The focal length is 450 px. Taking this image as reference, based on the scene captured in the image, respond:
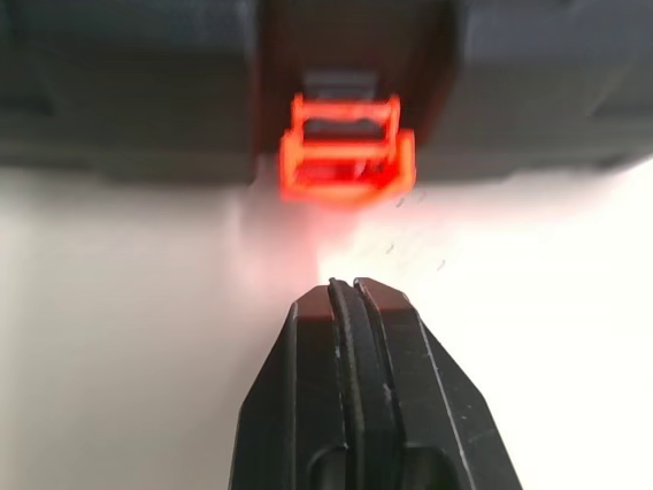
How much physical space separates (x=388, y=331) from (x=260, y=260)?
48mm

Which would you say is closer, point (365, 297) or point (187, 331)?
point (365, 297)

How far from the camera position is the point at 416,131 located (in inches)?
3.74

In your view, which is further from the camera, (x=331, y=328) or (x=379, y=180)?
(x=379, y=180)

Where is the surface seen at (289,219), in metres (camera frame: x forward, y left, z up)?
(0.112, 0.009, 0.006)

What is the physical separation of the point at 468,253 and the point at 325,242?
0.04 m

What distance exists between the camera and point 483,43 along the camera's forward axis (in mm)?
74

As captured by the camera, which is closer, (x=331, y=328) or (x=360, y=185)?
(x=331, y=328)

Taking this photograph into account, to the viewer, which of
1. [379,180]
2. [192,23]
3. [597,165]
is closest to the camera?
[192,23]

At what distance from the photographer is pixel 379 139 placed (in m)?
0.09

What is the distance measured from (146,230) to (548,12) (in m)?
0.09

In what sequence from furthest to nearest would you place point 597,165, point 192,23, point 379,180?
point 597,165, point 379,180, point 192,23

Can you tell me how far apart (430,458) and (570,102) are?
7.3 centimetres

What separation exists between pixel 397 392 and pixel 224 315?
54 millimetres

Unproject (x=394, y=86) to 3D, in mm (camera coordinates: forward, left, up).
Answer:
(89, -13, 31)

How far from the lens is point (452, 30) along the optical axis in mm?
74

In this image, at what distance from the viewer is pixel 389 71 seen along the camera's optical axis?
3.35 inches

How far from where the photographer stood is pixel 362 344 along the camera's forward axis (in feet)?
0.22

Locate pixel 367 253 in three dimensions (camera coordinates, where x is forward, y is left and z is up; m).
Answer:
(0.113, -0.010, -0.002)

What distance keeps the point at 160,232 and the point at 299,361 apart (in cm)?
5.9

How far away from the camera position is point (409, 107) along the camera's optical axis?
0.302ft

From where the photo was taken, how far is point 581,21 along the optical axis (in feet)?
0.25

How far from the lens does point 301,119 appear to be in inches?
3.35
